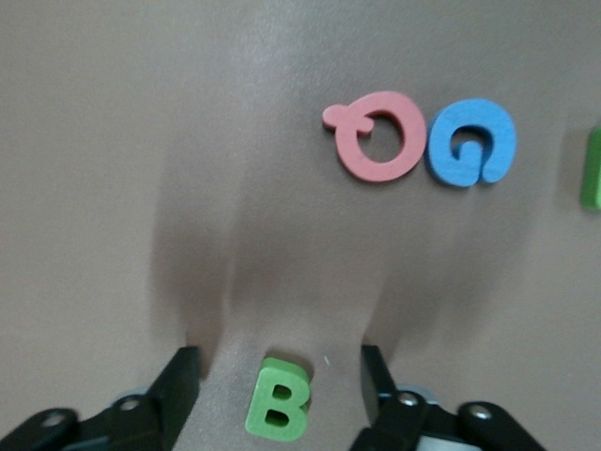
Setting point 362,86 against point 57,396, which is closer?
point 362,86

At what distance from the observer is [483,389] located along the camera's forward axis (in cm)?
15.3

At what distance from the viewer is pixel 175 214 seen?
0.147 m

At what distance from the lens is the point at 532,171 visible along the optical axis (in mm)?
140

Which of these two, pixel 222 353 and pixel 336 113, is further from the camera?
pixel 222 353

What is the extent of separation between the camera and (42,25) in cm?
13.9

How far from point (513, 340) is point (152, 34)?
189 mm

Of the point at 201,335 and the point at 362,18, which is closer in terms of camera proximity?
the point at 362,18

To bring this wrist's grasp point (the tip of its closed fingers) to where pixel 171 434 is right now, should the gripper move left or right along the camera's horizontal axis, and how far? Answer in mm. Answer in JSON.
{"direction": "left", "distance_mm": 34}

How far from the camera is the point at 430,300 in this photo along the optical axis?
14.8 cm

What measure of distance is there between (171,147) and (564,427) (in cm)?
20.2

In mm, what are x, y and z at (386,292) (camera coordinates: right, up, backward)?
(34, -27, -149)

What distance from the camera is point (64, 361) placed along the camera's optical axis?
0.158 metres

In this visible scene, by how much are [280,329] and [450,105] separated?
109 mm

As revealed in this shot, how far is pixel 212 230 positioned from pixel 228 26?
7.8cm

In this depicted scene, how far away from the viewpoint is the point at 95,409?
6.33 inches

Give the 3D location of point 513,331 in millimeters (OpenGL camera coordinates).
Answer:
(87, -43, -149)

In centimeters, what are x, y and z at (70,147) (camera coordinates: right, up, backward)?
(-9.3, 3.2, -14.5)

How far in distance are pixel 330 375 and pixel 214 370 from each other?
50 mm

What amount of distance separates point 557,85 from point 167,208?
0.516ft

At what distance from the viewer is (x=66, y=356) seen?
0.518ft

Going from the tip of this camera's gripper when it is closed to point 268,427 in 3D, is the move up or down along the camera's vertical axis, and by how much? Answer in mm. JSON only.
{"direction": "down", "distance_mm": 22}

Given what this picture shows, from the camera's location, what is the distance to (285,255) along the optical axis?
14.8 centimetres

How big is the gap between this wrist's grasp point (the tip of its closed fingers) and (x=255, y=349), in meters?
0.015

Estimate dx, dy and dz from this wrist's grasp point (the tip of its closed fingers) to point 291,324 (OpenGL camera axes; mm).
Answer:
(6, 19, 12)
